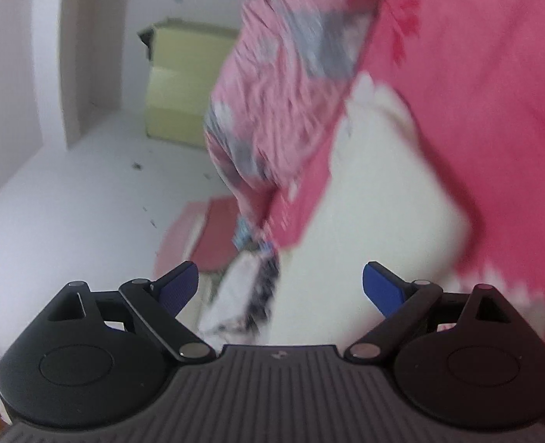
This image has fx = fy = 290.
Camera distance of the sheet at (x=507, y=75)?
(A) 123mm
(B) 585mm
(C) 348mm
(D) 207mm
A
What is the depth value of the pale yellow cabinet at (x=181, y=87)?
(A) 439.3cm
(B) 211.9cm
B
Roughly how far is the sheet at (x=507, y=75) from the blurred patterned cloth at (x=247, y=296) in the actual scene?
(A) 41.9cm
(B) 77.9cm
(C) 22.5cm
B
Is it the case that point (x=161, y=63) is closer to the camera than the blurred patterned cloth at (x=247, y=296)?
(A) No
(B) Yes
A
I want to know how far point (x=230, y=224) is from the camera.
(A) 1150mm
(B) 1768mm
B
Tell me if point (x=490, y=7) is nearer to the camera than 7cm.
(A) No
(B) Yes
A
